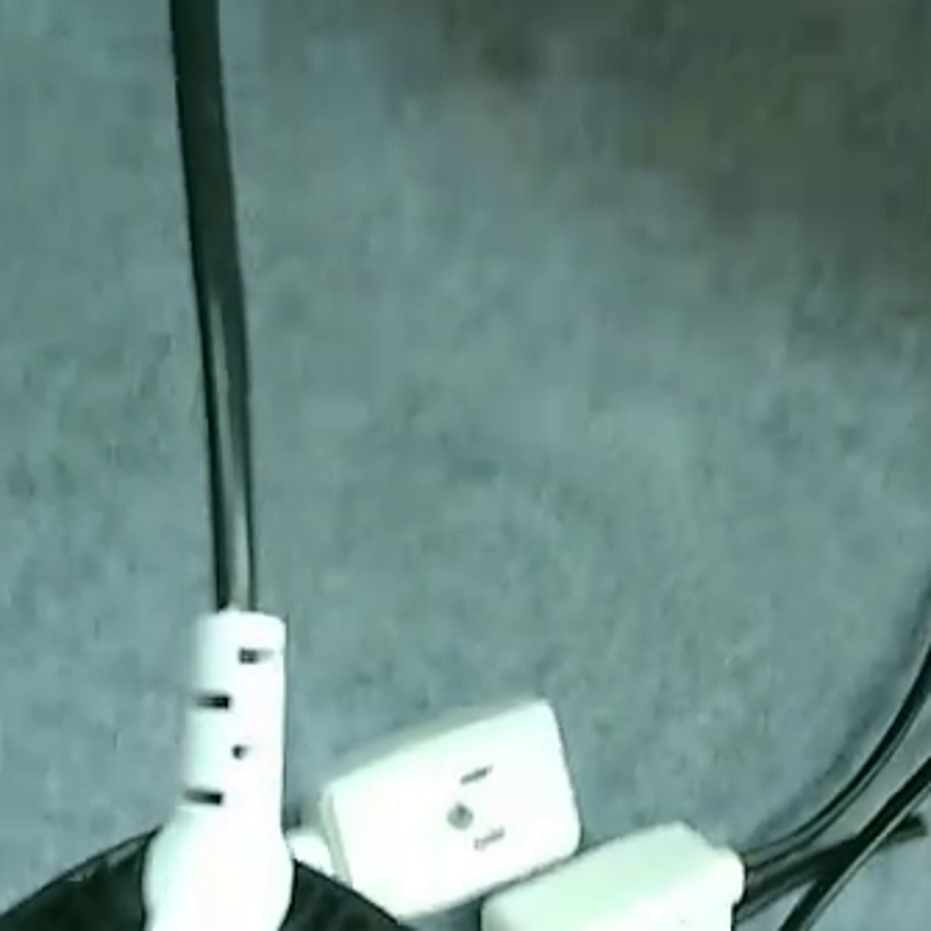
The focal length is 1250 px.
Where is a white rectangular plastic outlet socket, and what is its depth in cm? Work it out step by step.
Pixel: (459, 807)
Edges: (422, 727), (477, 893)
Span in the image = sqrt((477 - 422)^2 + (893 - 727)^2) = 175 px
True span: about 3.5 cm
Distance from the camera = focal length * true span / span in the image = 1250 * 3.5 / 175 = 25.0 cm
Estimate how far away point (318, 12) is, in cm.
22.3
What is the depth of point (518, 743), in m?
0.247
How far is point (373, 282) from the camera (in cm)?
23.1
